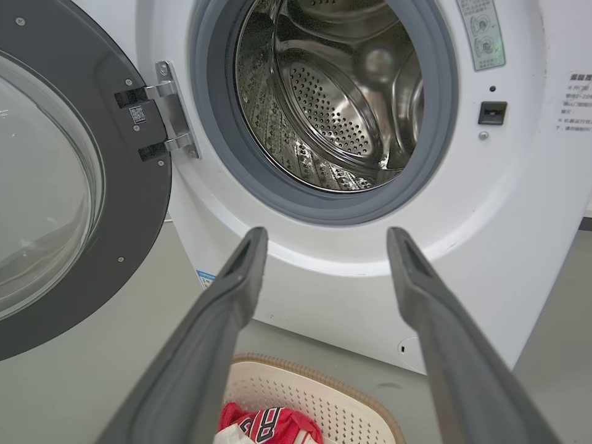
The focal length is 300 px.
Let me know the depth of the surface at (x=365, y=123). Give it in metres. 0.726 m
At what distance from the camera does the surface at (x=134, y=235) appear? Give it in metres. 0.474 m
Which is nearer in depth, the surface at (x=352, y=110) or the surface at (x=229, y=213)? the surface at (x=229, y=213)
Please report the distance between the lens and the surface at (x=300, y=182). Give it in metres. 0.516 m
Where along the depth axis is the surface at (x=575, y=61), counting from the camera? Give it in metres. 0.212 m
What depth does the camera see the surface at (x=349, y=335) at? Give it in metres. 0.559 m
